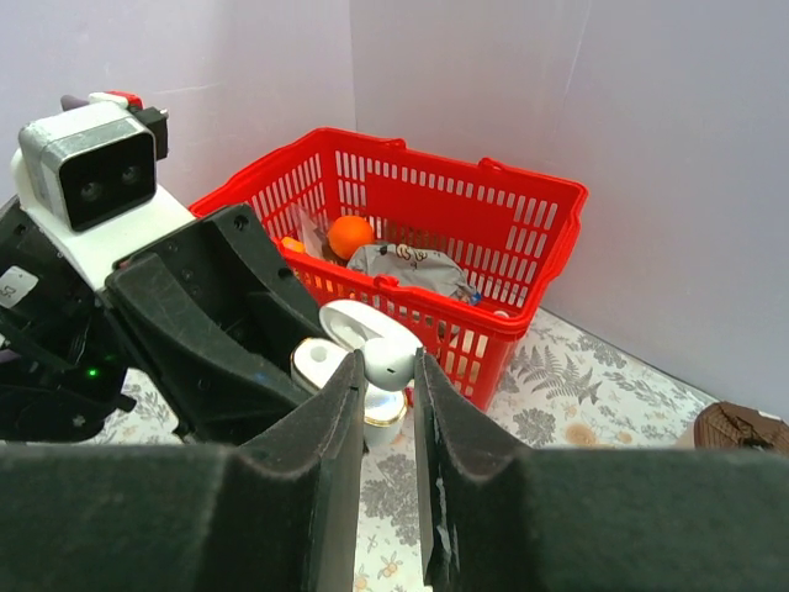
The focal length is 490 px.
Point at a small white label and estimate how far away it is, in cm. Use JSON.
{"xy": [17, 283], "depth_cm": 23.6}
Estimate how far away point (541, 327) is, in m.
0.797
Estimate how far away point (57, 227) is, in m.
0.201
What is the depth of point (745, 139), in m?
0.540
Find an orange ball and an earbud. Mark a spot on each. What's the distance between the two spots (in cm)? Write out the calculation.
Orange ball: pixel (351, 233), depth ≈ 79.3 cm
Earbud: pixel (387, 360), depth ≈ 14.2 cm
Difference across the image ≈ 14.5 cm
Depth difference = 79.3 - 14.2 = 65.1 cm
Straight-line distance = √(difference across the image² + depth difference²) = √(14.5² + 65.1²) = 66.7 cm
